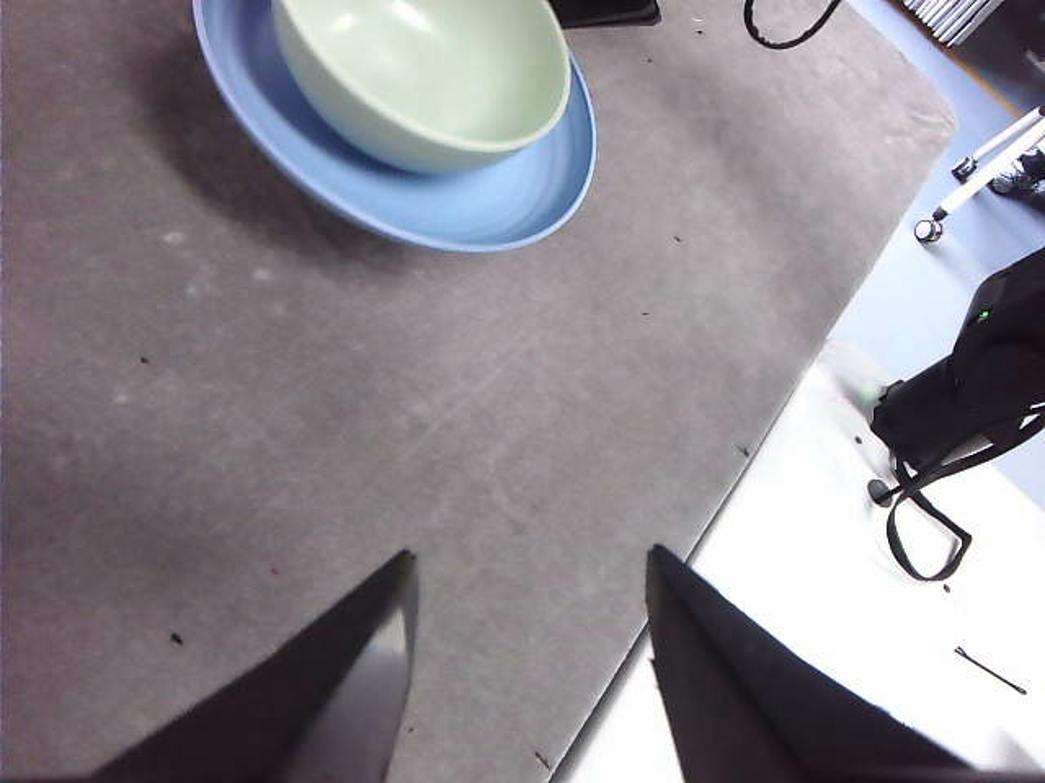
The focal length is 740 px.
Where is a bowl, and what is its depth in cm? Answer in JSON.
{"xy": [436, 85], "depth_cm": 43.6}
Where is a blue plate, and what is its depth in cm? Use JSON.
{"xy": [506, 204], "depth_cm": 42.5}
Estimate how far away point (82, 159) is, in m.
0.36
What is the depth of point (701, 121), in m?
0.60
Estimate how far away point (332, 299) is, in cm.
38.2
